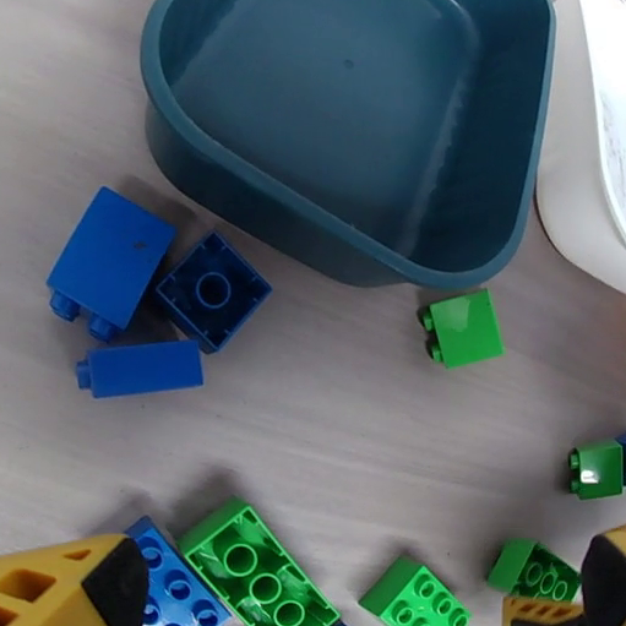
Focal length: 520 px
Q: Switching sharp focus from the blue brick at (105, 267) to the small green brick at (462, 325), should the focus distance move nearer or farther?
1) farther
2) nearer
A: 1
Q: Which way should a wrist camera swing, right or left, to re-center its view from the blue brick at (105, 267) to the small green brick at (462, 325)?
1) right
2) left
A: 1
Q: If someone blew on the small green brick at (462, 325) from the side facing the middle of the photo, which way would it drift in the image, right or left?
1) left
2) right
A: 2
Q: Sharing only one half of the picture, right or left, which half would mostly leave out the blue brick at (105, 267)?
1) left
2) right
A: 2
